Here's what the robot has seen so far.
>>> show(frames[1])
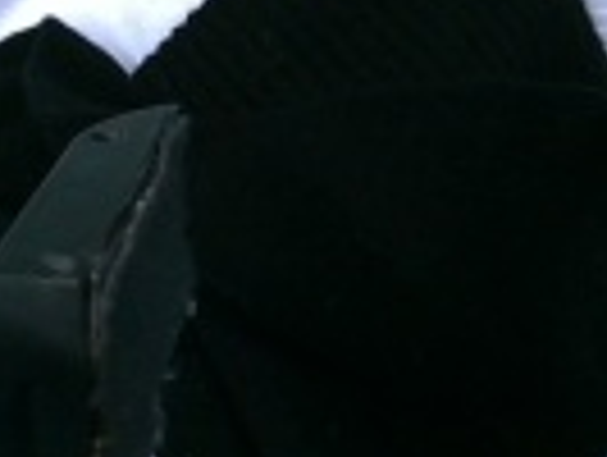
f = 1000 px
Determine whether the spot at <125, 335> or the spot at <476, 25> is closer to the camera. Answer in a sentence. Between the spot at <125, 335> and the spot at <476, 25>, the one that comes first in depth is the spot at <125, 335>.
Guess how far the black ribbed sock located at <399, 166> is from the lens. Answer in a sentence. The photo places the black ribbed sock located at <399, 166> at a depth of 135 mm.
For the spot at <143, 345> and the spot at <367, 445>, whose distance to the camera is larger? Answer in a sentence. Depth comparison of the spot at <143, 345> and the spot at <367, 445>: the farther is the spot at <367, 445>.
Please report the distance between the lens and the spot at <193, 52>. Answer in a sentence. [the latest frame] Seen from the camera, the spot at <193, 52> lies at a depth of 149 mm.
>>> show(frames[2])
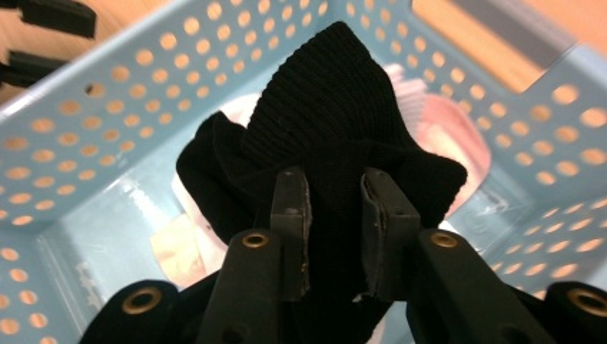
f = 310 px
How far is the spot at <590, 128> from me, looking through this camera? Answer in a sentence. The scene depth at the spot at <590, 128> is 139 mm.
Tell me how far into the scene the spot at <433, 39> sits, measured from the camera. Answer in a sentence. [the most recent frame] Seen from the camera, the spot at <433, 39> lies at a depth of 181 mm.
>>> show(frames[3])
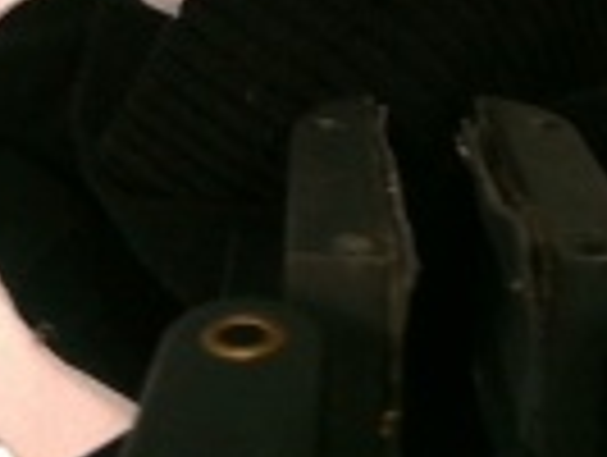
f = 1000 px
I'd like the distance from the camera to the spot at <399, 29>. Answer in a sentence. Relative to the camera, the spot at <399, 29> sits at a depth of 109 mm.
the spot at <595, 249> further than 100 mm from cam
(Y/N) N.
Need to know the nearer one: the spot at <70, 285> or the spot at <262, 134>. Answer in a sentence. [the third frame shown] Comparing the spot at <70, 285> and the spot at <262, 134>, the smaller distance from the camera belongs to the spot at <262, 134>.
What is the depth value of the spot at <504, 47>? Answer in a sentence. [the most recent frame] The depth of the spot at <504, 47> is 113 mm.
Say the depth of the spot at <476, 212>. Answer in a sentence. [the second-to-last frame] The camera sees the spot at <476, 212> at a depth of 192 mm.
